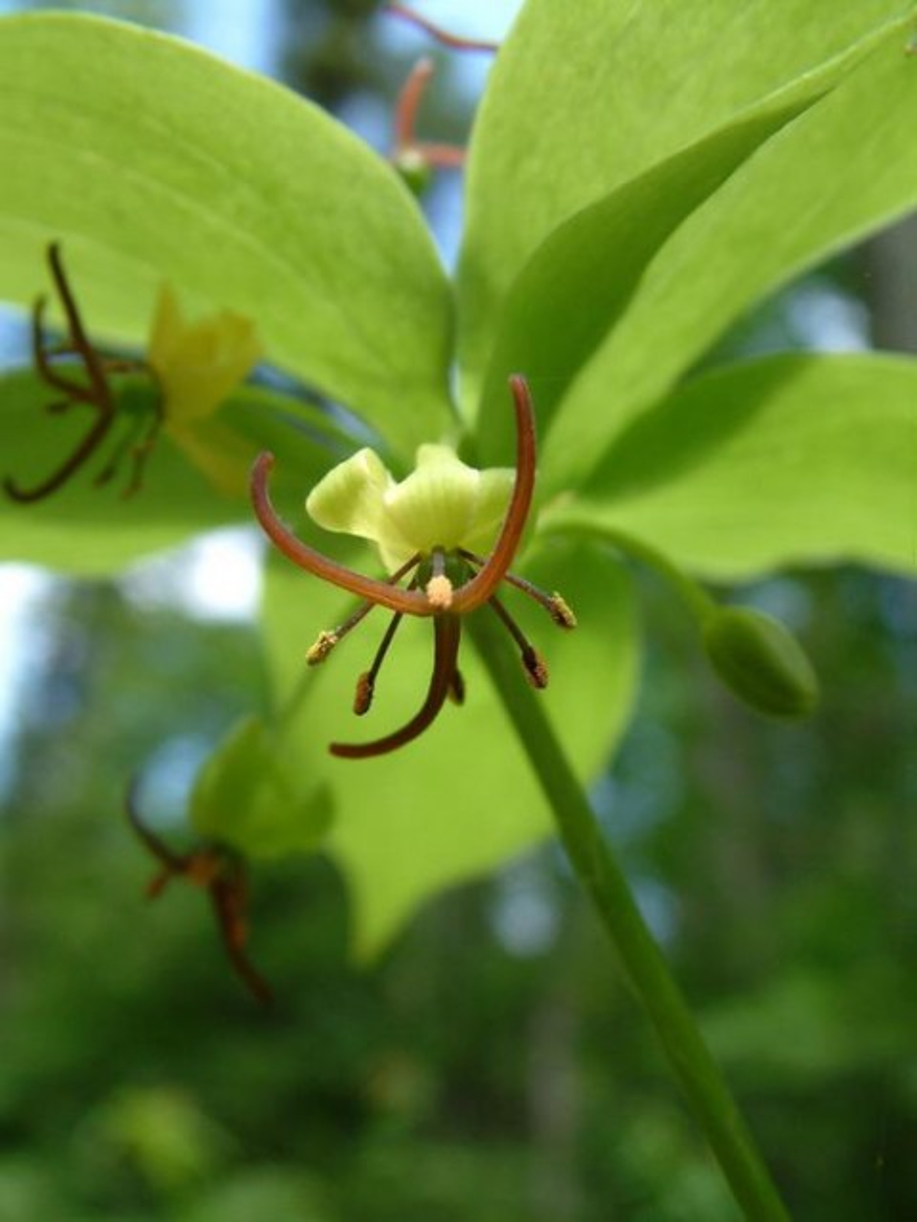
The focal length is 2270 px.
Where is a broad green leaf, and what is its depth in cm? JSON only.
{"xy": [465, 745], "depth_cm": 12.5}
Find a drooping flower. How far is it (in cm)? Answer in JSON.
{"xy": [425, 554], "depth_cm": 8.9}
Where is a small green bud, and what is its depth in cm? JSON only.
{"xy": [761, 661], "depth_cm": 10.0}
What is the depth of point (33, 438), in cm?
10.7
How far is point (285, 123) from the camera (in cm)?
9.3
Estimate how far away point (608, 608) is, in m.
0.12
